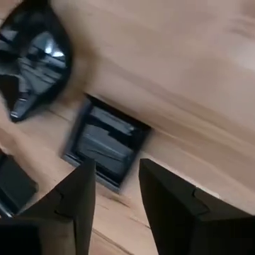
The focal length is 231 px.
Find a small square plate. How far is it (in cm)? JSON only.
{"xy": [105, 145], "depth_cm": 18.8}
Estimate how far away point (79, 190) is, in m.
0.072
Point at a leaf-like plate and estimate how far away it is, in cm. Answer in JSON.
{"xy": [31, 60], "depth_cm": 18.8}
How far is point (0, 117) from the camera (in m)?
0.246
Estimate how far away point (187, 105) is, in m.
0.174
